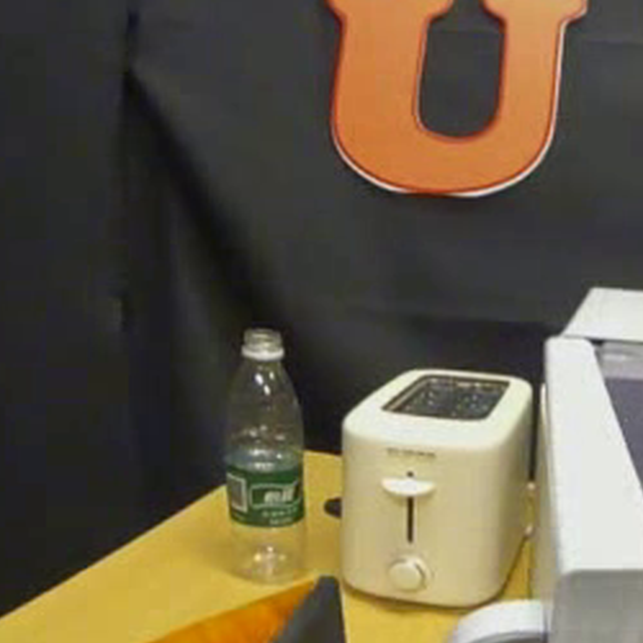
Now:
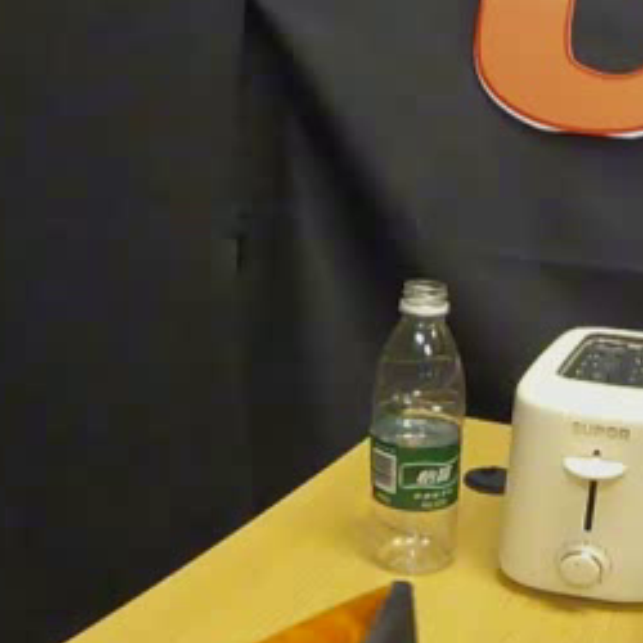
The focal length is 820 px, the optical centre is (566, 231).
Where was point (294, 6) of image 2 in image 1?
[167, 78]
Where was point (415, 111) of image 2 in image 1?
[278, 176]
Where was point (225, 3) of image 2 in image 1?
[105, 76]
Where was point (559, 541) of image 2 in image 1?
[387, 552]
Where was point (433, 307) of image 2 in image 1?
[270, 352]
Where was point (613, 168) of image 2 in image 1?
[457, 224]
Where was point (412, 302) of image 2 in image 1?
[252, 348]
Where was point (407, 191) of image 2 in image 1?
[273, 250]
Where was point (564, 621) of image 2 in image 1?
[395, 621]
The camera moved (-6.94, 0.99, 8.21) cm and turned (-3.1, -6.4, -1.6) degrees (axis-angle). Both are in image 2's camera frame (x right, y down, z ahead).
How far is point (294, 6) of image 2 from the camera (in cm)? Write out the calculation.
Same point in image 1: (167, 78)
Lens distortion: too large to triangulate
Depth ~ 81.9 cm
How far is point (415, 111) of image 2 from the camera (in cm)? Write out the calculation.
Same point in image 1: (278, 176)
Lens distortion: too large to triangulate
Depth ~ 83.8 cm
